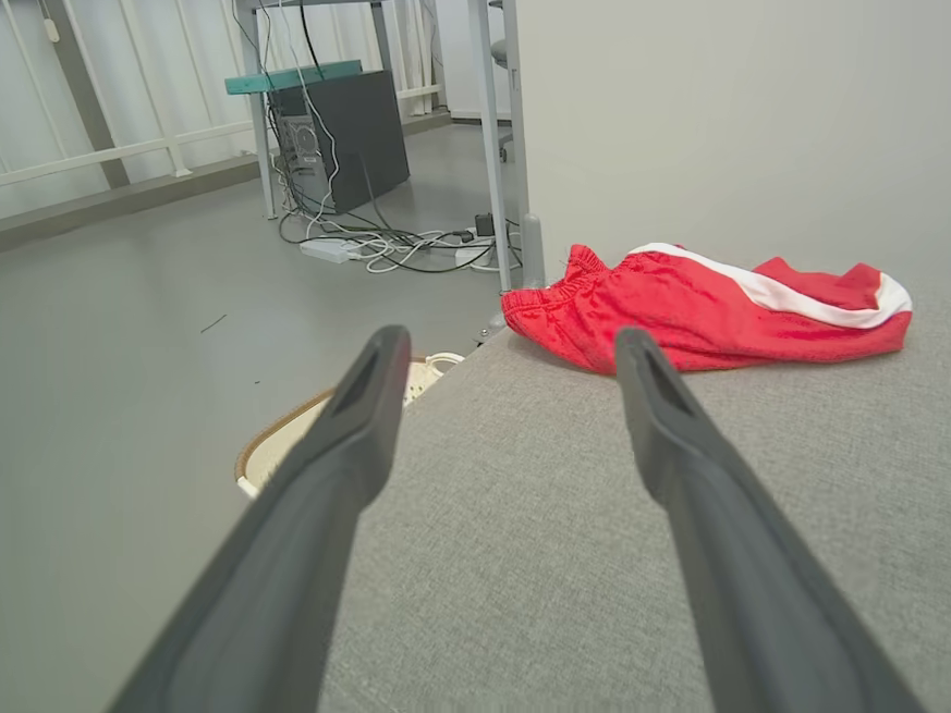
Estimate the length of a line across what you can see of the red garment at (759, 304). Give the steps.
Actual size: about 26.8 cm
Edges: (505, 311), (910, 301)
Size in pixels = sqrt((910 - 505)^2 + (311 - 301)^2) = 405 px
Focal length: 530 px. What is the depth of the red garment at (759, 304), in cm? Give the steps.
Depth = focal length * actual size / size in pixels = 530 * 26.8 / 405 = 35.1 cm
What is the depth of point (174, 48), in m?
2.39
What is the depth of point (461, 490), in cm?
28.3
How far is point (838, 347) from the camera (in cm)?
32.5
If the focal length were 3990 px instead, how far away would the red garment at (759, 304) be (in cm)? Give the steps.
Depth = focal length * actual size / size in pixels = 3990 * 26.8 / 405 = 264.0 cm
